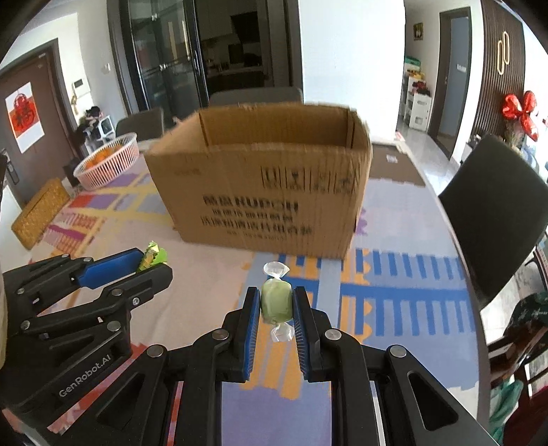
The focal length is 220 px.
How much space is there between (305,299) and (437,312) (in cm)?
21.2

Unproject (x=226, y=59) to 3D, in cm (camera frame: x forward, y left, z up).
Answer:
(288.9, 81.3, 279.8)

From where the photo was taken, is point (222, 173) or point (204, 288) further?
point (204, 288)

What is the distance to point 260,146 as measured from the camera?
17.2 centimetres

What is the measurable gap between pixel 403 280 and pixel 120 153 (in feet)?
2.364

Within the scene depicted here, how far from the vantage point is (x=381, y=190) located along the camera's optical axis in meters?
0.364

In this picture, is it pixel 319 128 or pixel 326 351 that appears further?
pixel 319 128

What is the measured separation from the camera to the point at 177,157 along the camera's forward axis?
0.192 metres

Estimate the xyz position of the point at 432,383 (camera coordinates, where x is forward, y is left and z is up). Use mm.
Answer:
(41, -52, -51)

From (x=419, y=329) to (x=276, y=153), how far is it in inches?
9.33

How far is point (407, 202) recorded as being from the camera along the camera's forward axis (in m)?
0.335

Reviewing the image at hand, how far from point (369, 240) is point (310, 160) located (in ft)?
0.558

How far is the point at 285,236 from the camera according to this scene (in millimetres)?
246

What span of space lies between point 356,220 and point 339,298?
9.0cm

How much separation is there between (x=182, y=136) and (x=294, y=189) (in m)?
0.187

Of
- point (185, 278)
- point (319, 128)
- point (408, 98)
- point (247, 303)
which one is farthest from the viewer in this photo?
point (408, 98)

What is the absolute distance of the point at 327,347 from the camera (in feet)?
0.236

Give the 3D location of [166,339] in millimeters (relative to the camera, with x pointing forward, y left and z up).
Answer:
(200, 124, -131)

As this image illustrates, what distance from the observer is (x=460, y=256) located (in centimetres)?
23.8

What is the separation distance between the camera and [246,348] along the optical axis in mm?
70

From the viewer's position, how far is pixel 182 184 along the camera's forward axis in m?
0.217

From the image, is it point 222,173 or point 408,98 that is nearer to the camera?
point 222,173

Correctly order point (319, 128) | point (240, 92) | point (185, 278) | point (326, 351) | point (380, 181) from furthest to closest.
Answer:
1. point (240, 92)
2. point (380, 181)
3. point (319, 128)
4. point (185, 278)
5. point (326, 351)
